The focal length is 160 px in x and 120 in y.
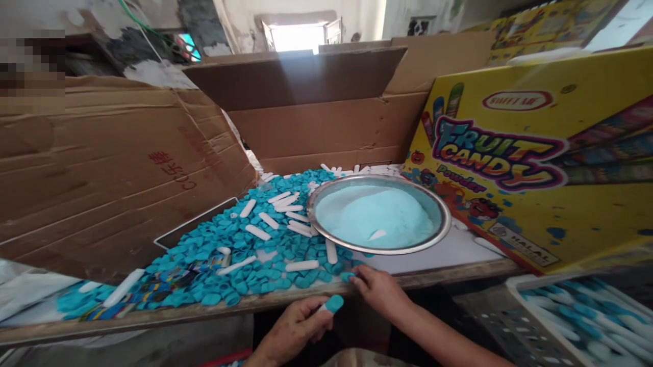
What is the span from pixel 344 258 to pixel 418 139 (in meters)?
0.577

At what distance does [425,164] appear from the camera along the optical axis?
57.0 cm

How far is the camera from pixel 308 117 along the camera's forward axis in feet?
1.750

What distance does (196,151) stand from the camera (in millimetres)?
430

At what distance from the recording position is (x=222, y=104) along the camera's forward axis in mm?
1283

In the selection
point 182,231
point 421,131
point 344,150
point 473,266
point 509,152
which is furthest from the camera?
point 344,150

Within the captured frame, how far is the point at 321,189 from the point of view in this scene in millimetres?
548

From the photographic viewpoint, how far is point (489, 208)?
1.286 feet

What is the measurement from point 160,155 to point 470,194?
78.0cm

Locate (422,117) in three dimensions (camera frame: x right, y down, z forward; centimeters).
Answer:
(33.8, -29.5, 53.2)

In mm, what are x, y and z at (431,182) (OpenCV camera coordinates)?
(383, -9, 558)

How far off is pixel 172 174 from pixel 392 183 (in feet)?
2.104

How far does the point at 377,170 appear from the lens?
2.443ft

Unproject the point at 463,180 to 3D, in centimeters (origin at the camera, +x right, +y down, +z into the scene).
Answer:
(39.0, -1.2, 43.8)

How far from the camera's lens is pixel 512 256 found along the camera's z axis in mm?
368

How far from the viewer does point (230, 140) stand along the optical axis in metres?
0.559

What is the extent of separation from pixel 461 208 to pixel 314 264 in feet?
1.517

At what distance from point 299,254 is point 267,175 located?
476 millimetres

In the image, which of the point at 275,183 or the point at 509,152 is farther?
the point at 275,183

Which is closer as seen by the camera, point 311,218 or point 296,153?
point 311,218

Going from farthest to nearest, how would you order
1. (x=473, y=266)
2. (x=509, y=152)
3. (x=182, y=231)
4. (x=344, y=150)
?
(x=344, y=150) > (x=182, y=231) > (x=473, y=266) > (x=509, y=152)

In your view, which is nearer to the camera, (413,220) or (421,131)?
(413,220)

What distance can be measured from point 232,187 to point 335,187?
359mm
